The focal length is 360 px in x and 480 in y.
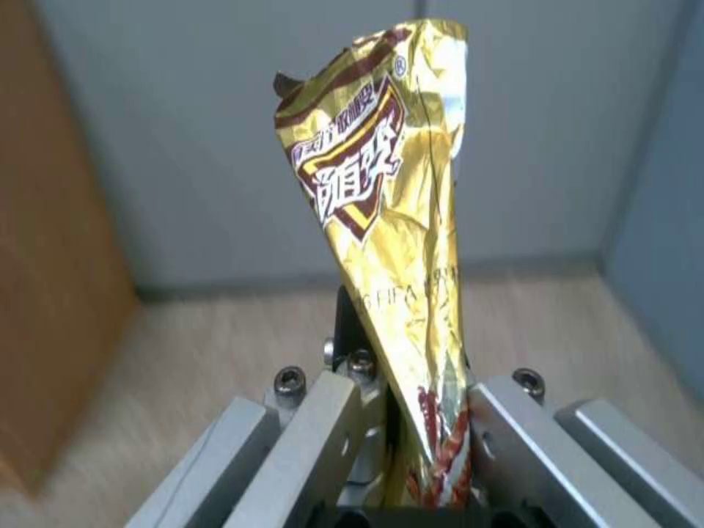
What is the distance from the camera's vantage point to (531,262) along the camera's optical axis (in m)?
0.682

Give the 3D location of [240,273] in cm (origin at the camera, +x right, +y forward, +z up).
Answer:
(-22.1, 69.7, -1.6)

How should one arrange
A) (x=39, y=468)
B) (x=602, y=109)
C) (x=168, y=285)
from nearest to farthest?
1. (x=39, y=468)
2. (x=602, y=109)
3. (x=168, y=285)

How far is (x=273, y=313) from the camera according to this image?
71.4 cm

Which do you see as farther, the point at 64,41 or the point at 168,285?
the point at 168,285

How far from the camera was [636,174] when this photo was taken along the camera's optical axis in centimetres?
60.1

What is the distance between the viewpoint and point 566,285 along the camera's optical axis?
70.3cm

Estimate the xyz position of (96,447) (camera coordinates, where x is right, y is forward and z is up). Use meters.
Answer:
(-0.379, 0.522, -0.205)

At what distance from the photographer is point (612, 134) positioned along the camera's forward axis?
0.574 meters

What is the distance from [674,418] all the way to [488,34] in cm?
55.6

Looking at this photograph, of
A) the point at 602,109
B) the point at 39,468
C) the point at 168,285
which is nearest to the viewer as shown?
the point at 39,468

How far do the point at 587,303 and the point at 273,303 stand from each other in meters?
0.633

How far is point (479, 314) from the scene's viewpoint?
0.707 m

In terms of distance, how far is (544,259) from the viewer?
0.677 metres

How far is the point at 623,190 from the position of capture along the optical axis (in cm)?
61.4

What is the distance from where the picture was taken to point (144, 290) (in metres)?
0.684

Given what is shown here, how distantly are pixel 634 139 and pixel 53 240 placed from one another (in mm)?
868

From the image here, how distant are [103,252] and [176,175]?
0.145 metres

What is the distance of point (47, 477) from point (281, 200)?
43.2 centimetres

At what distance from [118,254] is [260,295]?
249 millimetres

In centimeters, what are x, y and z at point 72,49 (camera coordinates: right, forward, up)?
(-41.9, 52.8, 24.0)

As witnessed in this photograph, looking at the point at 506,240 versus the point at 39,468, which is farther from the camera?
the point at 506,240
